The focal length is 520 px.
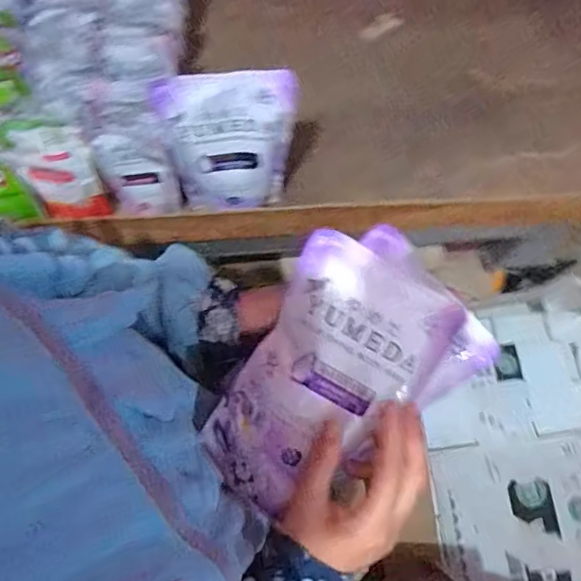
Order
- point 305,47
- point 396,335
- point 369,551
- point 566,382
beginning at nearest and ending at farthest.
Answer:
point 369,551 < point 396,335 < point 305,47 < point 566,382

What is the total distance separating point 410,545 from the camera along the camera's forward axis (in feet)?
4.074

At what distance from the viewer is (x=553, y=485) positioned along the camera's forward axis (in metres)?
1.289

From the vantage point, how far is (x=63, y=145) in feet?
1.773

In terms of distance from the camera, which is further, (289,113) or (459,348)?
(289,113)

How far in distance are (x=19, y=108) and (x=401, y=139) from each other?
1.528 ft

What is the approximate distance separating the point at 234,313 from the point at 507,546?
1.165 metres

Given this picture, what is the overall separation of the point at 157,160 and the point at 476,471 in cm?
114.5

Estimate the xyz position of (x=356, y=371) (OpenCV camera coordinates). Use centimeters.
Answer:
(4.8, 5.9, 38.0)

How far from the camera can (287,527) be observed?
1.143ft

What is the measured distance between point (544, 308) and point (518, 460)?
41.0cm

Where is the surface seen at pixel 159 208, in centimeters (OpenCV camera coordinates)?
(-16.0, -10.0, 63.6)

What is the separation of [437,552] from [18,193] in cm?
118.9

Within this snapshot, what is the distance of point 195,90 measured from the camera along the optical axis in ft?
1.615

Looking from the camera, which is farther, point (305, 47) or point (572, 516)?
point (572, 516)

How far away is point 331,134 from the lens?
2.340ft

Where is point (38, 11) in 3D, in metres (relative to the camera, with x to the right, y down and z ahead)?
(-0.280, -0.311, 0.579)

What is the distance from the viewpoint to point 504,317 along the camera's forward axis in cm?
141.9

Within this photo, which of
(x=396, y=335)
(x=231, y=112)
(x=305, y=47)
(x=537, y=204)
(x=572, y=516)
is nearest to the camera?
(x=396, y=335)

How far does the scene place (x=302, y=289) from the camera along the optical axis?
38.1cm

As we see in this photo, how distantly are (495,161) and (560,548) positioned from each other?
103.0 cm

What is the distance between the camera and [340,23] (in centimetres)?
76.4

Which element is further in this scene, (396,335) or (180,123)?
(180,123)
